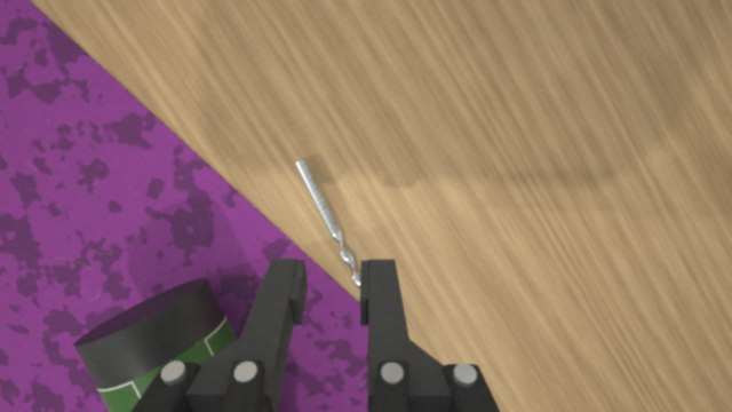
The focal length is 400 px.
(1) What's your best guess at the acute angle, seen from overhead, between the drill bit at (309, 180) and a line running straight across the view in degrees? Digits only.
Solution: 65
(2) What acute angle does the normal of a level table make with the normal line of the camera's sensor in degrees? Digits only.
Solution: 10
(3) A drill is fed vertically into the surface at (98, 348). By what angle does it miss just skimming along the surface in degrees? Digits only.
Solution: 84
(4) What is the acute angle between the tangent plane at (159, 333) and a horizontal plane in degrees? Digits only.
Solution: 38
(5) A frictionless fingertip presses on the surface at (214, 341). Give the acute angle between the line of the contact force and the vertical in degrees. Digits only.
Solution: 76
